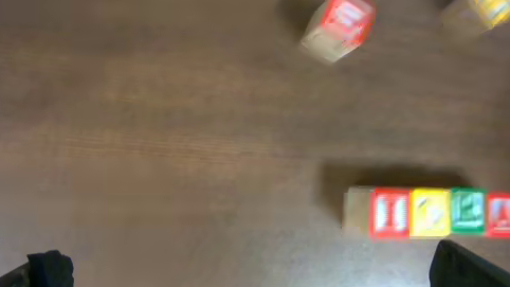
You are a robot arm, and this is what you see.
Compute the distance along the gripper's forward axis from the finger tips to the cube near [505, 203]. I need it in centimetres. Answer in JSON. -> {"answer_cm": 12.8}
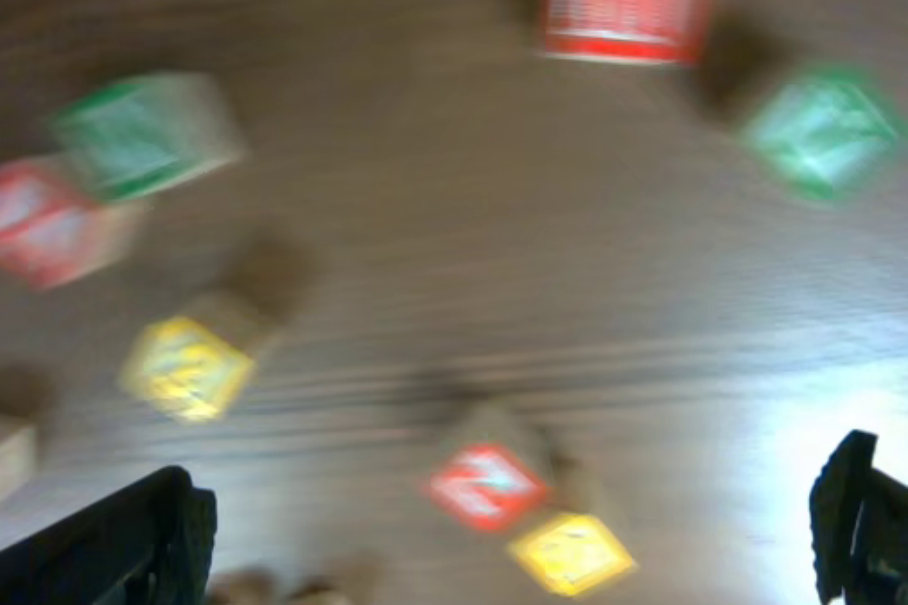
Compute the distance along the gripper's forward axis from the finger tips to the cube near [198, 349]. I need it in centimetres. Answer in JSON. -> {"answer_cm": 9.7}
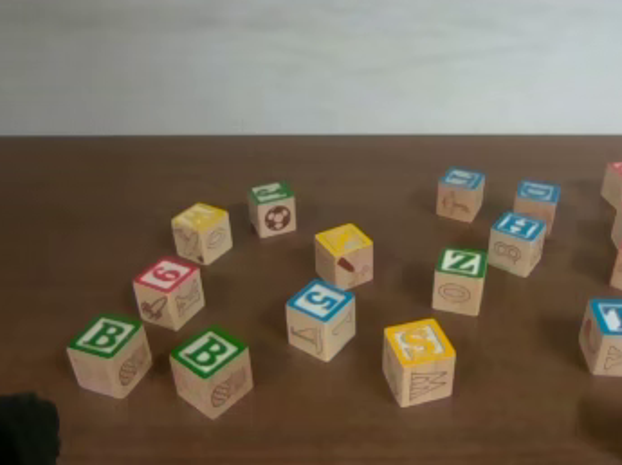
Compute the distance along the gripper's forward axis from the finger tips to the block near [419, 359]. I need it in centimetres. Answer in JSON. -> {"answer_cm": 16.6}
